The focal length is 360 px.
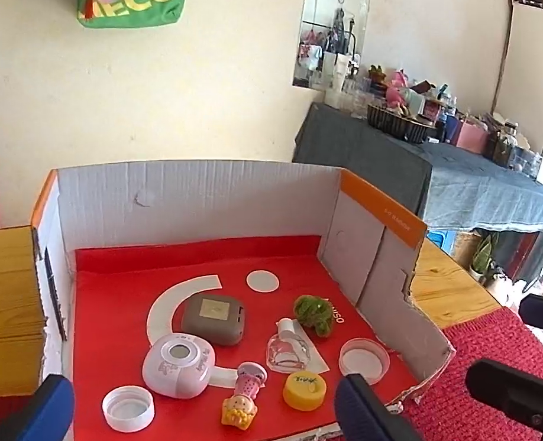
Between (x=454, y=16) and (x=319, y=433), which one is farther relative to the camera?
(x=454, y=16)

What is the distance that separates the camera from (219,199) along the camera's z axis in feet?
1.028

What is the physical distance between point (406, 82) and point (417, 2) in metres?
0.413

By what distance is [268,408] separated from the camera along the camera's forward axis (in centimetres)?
20.3

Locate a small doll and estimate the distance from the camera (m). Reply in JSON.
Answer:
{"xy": [243, 402], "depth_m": 0.184}

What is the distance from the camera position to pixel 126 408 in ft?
0.571

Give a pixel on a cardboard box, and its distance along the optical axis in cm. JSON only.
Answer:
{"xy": [196, 200], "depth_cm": 30.5}

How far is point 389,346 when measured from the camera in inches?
10.75

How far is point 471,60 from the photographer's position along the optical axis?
1.487 m

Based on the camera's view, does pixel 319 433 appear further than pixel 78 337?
No

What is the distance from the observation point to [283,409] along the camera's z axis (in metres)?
0.204

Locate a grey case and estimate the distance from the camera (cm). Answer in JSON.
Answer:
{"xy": [214, 320], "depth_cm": 24.5}

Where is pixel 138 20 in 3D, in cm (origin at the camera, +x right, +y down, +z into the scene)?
(-33.0, -57.0, 84.6)

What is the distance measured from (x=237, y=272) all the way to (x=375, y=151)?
80.1 cm

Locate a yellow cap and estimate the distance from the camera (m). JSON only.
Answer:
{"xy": [303, 389], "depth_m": 0.208}

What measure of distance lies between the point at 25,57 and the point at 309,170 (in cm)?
99.0

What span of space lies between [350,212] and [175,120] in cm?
95.1

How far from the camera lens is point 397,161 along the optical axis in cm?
93.2

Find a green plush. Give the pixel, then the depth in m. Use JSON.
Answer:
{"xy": [316, 314], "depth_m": 0.271}

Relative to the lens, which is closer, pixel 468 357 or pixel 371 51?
pixel 468 357

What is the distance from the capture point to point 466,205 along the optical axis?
3.070ft

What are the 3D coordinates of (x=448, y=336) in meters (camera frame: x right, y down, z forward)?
(0.178, 0.104, 0.312)
